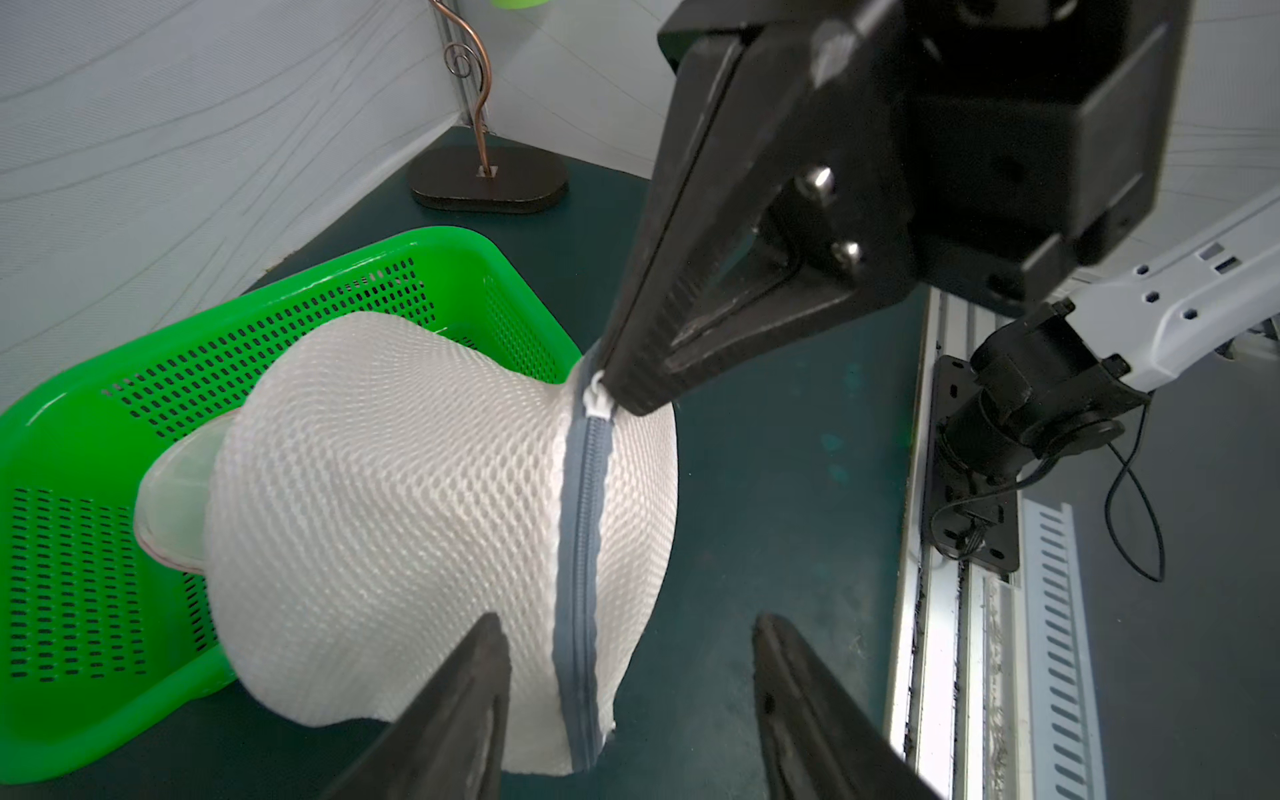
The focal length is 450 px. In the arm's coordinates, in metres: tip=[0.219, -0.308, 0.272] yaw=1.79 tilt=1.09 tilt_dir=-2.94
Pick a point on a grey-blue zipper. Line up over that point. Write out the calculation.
Grey-blue zipper: pixel (585, 555)
Spot straight below the gripper: (630, 655)
Gap right in the picture ~ -0.010 m
Gap up in the picture ~ 0.016 m
Picture right, in the arm's axes = (cos(yaw), sin(yaw)) = (cos(1.79), sin(1.79)) = (-0.217, 0.976)
Picture up, in the arm's axes = (-sin(yaw), cos(yaw)) = (-0.976, -0.217)
Move = gap right * picture right + gap up * picture up = -0.010 * (-0.217, 0.976) + 0.016 * (-0.976, -0.217) = (-0.013, -0.013) m
Target = tip + move = (0.219, -0.308) + (-0.013, -0.013) = (0.206, -0.321) m
Length of the move = sqrt((-0.013)**2 + (-0.013)**2) = 0.018 m
Already lined up (within 0.02 m)? 0.018 < 0.02, so yes
